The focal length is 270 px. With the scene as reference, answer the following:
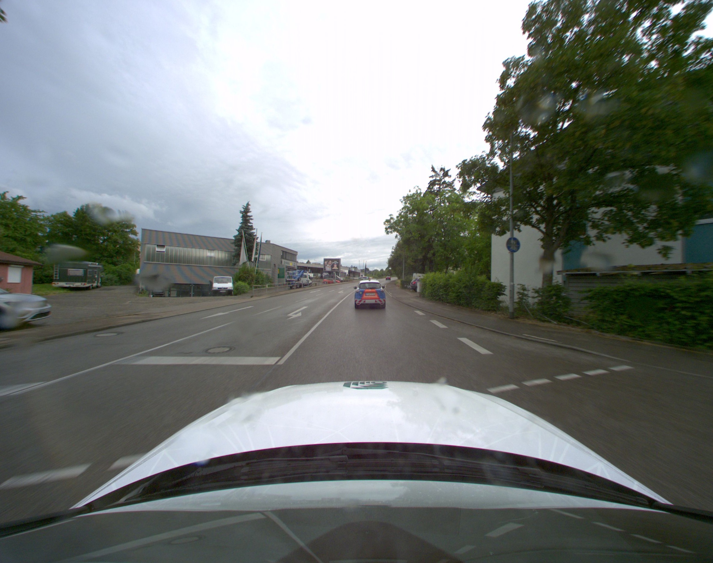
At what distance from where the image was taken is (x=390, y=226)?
39.8 metres

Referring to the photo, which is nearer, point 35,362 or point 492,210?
point 35,362

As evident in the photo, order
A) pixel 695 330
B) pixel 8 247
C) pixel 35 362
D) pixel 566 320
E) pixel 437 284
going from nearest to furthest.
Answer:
pixel 35 362 → pixel 695 330 → pixel 566 320 → pixel 437 284 → pixel 8 247

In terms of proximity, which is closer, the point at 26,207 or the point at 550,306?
the point at 550,306

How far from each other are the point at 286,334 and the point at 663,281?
10230mm

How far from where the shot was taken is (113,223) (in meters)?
46.1

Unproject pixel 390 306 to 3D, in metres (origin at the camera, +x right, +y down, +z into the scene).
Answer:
(1.63, 1.48, 14.96)

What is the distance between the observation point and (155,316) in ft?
37.0

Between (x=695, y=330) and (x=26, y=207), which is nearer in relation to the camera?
(x=695, y=330)

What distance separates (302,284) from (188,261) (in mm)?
16754

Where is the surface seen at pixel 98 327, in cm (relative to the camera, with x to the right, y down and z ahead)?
(-842, 152, 856)

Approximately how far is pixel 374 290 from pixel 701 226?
13.2m

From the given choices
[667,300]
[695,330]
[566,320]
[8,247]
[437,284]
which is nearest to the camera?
[695,330]

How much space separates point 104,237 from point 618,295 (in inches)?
2550

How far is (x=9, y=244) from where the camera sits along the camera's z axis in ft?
96.2

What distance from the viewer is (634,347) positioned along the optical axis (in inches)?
238

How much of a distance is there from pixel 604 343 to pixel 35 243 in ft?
230

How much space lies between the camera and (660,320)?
6580 millimetres

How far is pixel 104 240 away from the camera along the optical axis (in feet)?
153

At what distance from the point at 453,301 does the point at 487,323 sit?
6.74 meters

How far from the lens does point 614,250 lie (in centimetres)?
1238

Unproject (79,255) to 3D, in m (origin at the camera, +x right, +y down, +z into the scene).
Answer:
(-45.09, -3.84, 42.72)

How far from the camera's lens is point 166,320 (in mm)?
10548
